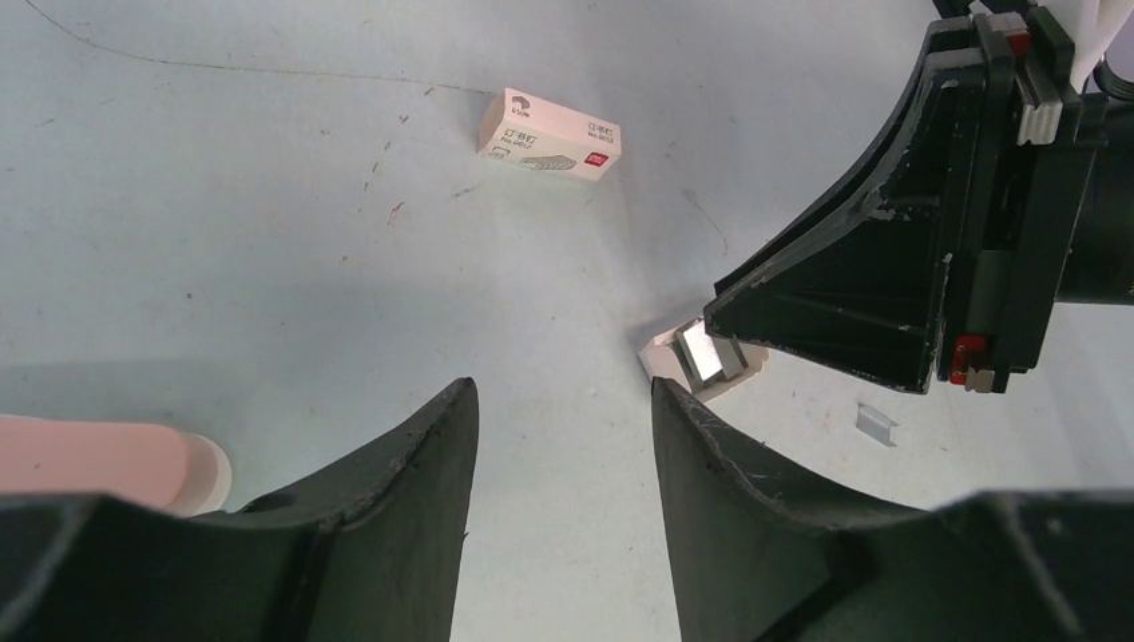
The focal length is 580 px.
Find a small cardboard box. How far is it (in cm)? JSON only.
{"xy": [540, 137], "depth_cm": 23.1}
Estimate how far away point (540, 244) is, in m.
0.247
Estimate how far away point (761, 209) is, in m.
0.321
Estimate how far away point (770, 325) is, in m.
0.214
